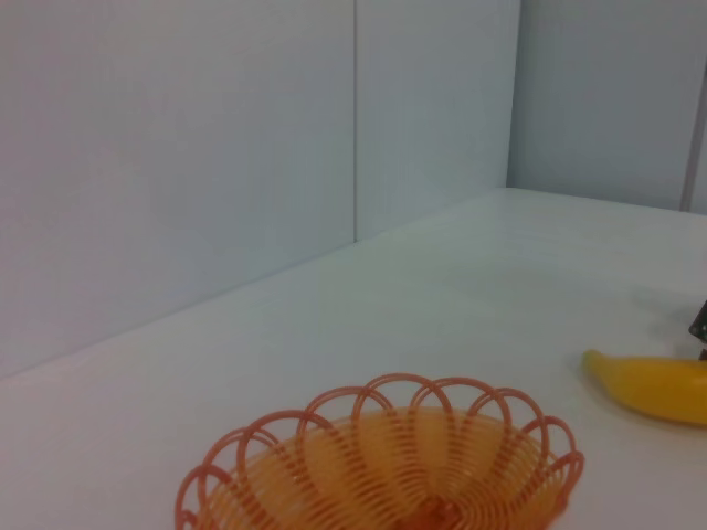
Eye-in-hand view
Q: From this vantage point, how far off is pixel (230, 446)?
A: Estimated at 37.4 cm.
Q: Along the viewing direction, how far away is the banana at (651, 384)?
A: It's about 39.1 cm away.
Q: Pixel (87, 29): less than 20 cm from camera?
A: No.
Q: Please report the distance between the lens and pixel (533, 412).
A: The depth is 40.1 cm.
Q: Which is more close to camera, pixel (471, 166) or pixel (114, 189)?
A: Pixel (114, 189) is closer to the camera.
Q: Let me know the depth of pixel (547, 375).
A: About 44.5 cm.
Q: Please verify whether the lens is less than 80 cm from pixel (603, 486).
A: Yes.
